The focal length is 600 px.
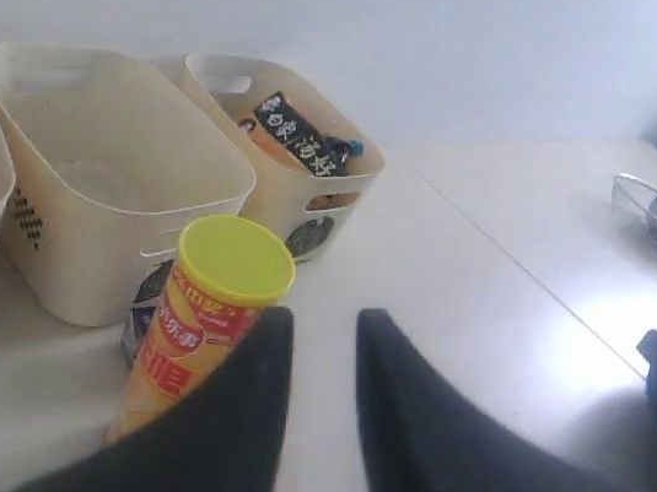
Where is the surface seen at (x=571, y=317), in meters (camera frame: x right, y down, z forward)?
(0.346, 0.101, 0.870)

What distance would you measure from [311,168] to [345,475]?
31.7 centimetres

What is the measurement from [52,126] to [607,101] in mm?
1285

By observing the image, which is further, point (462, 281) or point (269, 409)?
point (462, 281)

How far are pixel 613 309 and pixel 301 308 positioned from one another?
1.786 feet

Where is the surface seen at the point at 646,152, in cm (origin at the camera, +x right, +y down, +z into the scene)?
(93.0, -27.4, 176.3)

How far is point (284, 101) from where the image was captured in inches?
27.86

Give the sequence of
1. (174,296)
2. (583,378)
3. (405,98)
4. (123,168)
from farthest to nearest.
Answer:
1. (405,98)
2. (583,378)
3. (123,168)
4. (174,296)

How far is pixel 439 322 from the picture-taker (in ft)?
2.428

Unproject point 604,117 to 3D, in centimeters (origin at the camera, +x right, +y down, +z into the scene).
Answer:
(69.3, -32.4, 150.5)

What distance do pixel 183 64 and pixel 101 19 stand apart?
0.376 ft

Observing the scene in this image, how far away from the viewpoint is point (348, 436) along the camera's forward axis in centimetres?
55.5

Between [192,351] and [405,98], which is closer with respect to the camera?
[192,351]

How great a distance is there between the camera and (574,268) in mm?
994

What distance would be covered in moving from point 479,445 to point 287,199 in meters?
0.540

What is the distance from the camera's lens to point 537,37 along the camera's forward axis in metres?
1.085

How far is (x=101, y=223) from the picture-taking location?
444 millimetres

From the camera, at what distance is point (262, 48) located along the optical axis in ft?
2.466

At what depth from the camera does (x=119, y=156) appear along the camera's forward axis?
0.670 meters

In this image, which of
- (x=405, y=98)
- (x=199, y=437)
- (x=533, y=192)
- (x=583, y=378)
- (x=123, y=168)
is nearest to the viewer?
(x=199, y=437)

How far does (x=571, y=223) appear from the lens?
1.134 metres

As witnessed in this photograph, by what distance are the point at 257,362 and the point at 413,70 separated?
93.0 centimetres

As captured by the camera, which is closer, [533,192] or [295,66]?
[295,66]
